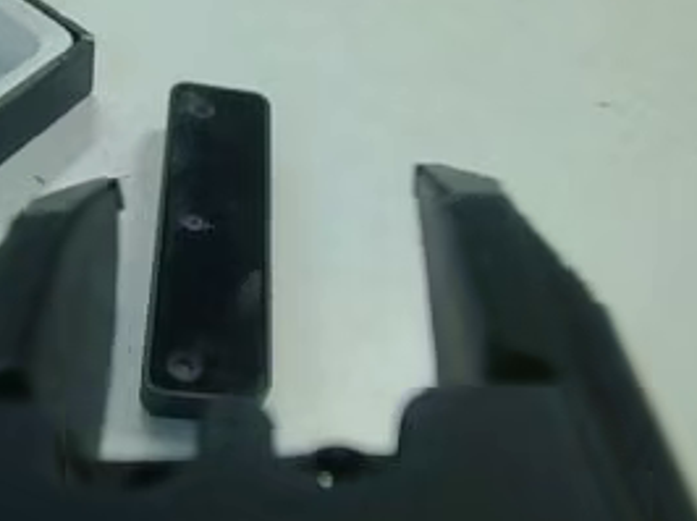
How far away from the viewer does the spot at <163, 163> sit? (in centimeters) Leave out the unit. 18.3
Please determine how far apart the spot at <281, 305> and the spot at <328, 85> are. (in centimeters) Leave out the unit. 8.0
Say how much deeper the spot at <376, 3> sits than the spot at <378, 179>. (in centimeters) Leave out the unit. 4.2
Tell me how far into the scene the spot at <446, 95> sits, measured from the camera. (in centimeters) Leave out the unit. 25.0
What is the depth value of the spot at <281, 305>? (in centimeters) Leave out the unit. 19.0
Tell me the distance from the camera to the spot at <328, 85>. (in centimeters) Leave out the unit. 23.7
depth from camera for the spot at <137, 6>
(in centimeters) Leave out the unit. 23.1
